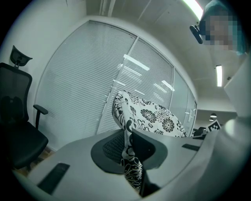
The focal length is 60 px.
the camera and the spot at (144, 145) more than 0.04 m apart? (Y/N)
Y.
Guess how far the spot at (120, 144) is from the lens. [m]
0.083 m from the camera.
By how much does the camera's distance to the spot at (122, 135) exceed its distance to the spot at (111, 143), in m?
Roughly 0.028 m.
